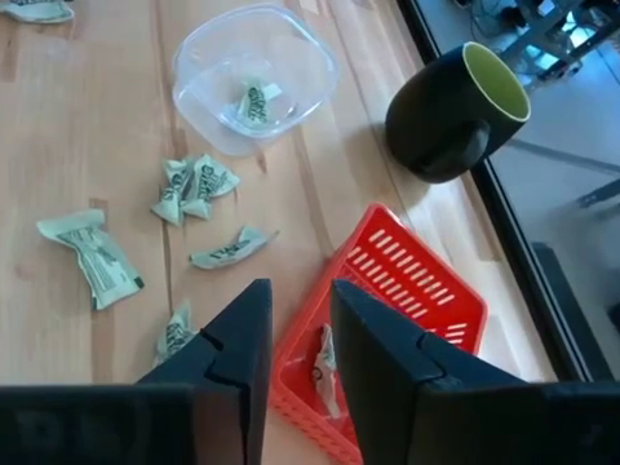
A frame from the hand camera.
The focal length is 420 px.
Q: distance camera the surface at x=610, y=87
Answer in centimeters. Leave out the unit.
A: 389.2
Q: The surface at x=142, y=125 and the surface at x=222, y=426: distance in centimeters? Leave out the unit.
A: 28.3
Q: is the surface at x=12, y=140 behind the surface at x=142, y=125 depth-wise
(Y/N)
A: N
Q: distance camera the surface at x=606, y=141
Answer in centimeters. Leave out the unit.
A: 335.4
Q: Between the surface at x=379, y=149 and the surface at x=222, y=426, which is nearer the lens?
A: surface at x=222, y=426
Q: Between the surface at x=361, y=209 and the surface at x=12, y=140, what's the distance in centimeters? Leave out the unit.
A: 26.2
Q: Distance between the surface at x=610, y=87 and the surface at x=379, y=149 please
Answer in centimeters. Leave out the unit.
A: 445.6
